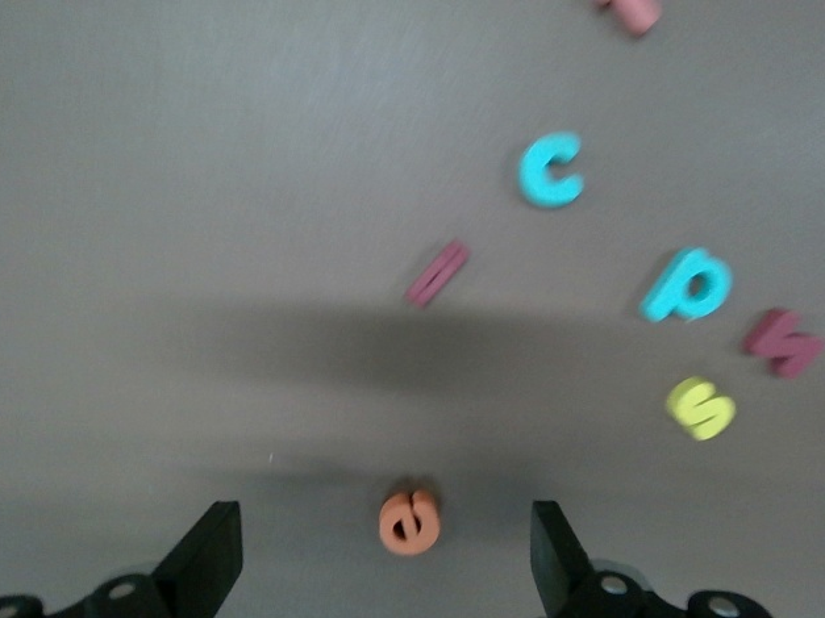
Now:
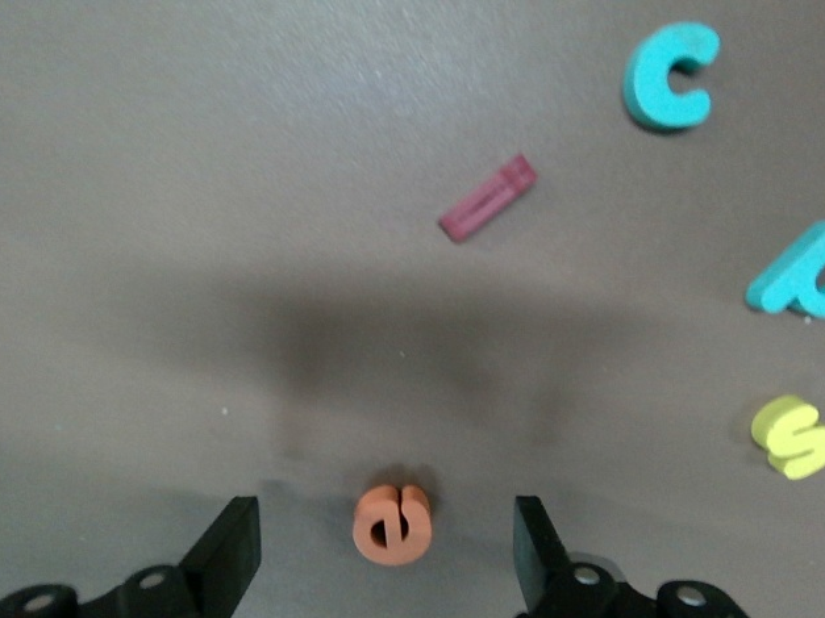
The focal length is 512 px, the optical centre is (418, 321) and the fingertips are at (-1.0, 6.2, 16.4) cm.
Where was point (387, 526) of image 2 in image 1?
[405, 524]
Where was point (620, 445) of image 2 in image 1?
[571, 435]
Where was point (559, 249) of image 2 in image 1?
[496, 299]
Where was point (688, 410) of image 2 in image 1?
[615, 400]
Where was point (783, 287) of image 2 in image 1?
[664, 300]
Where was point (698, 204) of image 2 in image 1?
[589, 252]
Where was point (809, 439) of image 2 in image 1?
[712, 407]
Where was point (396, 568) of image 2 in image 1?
[416, 556]
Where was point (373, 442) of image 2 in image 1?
[386, 456]
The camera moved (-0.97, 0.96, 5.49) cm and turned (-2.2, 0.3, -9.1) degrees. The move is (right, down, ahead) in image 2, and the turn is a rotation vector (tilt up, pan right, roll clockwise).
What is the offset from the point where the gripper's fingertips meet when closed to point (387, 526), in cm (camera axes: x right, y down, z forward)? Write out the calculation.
In image 1: (405, 524)
Lens distortion: small
With the camera's turn undone = (405, 524) rotated by (2.2, -0.3, 9.1) degrees = (373, 497)
Parallax in y = 497 - 526 = -29 px
Pixels from centre = 497 - 321 = 176 px
Depth = (focal length * move down - pixels from centre * move ahead) / parallax = (512 * 0.96 - 176 * 5.49) / (-29) = (491.52 - 966.24) / (-29) = -474.72 / (-29) = 16.4 cm
Right of the camera = (x - centre x) * depth / focal length = (387 - 418) * 16.4 / 512 = -1.0 cm
Down from the camera = (y - centre y) * depth / focal length = (526 - 321) * 16.4 / 512 = 6.6 cm
From the fingertips = (right, down, depth) - fingertips = (-1.0, 6.6, 16.4) - (-1.0, 6.2, 16.4) = (0.0, 0.4, 0.0) cm
Between the fingers? yes
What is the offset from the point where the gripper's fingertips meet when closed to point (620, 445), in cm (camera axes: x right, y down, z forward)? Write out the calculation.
In image 1: (571, 435)
Lens distortion: small
With the camera's turn undone = (571, 435) rotated by (2.2, -0.3, 9.1) degrees = (549, 437)
Parallax in x = 549 - 620 = -71 px
Pixels from centre = 549 - 418 = 131 px
Depth = (focal length * move right - pixels from centre * move ahead) / parallax = (512 * (-0.97) - 131 * 5.49) / (-71) = (-496.64 - 719.19) / (-71) = -1215.83 / (-71) = 17.1 cm
Right of the camera = (x - centre x) * depth / focal length = (620 - 418) * 17.1 / 512 = 6.7 cm
Down from the camera = (y - centre y) * depth / focal length = (445 - 321) * 17.1 / 512 = 4.1 cm
From the fingertips = (right, down, depth) - fingertips = (6.7, 4.1, 17.1) - (-1.0, 6.2, 16.4) = (7.7, -2.1, 0.7) cm
Between the fingers? no
